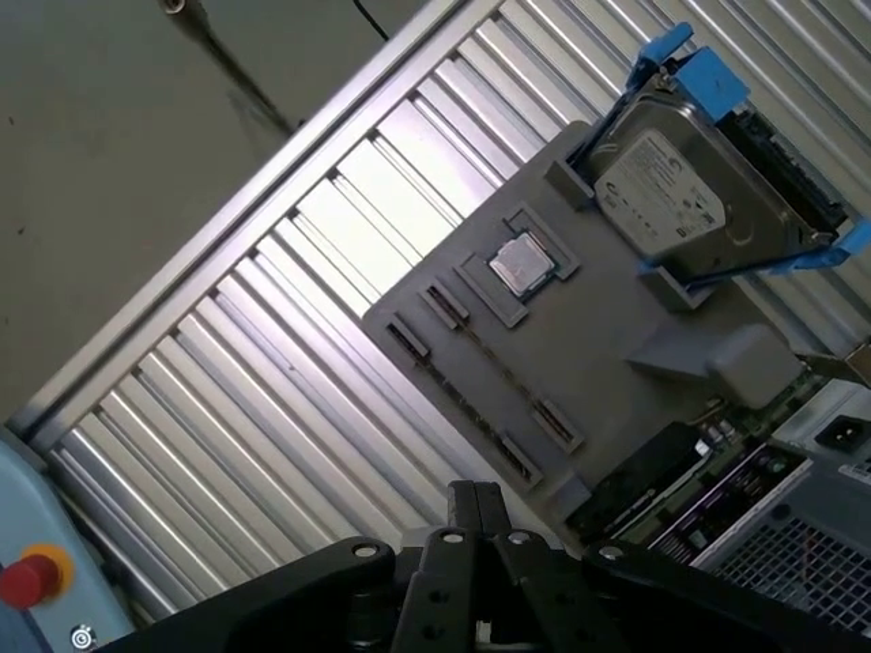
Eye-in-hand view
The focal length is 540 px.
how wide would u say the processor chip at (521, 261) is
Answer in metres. 0.033 m
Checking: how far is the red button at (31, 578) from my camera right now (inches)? 12.7 in
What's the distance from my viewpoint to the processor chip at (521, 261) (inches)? 13.9 in
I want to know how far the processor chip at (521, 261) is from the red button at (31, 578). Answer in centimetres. 36.1 cm
